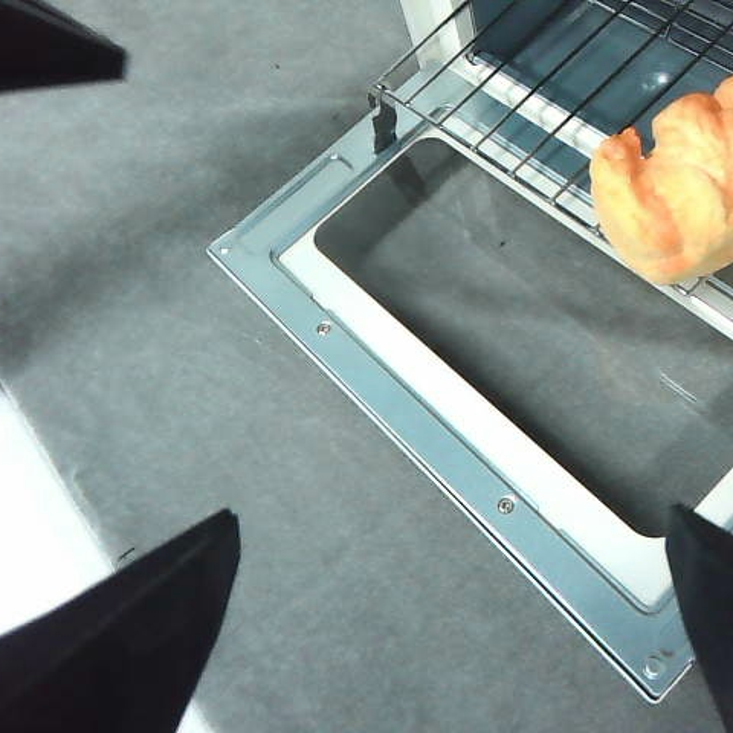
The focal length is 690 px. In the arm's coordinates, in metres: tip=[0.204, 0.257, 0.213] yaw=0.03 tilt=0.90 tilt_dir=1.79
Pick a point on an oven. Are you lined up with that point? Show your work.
Oven: pixel (578, 397)
Spot straight below the gripper: (556, 655)
Error right in the picture ≈ 0.018 m
Error up in the picture ≈ 0.112 m
Picture right, in the arm's axes = (cos(yaw), sin(yaw)) = (cos(0.03), sin(0.03)) = (1.000, 0.030)
Picture up, in the arm's axes = (-sin(yaw), cos(yaw)) = (-0.030, 1.000)
Move = error right × picture right + error up × picture up = 0.018 × (1.000, 0.030) + 0.112 × (-0.030, 1.000) = (0.015, 0.113) m
Target = tip + move = (0.204, 0.257) + (0.015, 0.113) = (0.219, 0.370) m
Length of the move = √(0.015² + 0.113²) = 0.114 m
Lined up (within 0.02 m)? 0.114 ≥ 0.02, so no
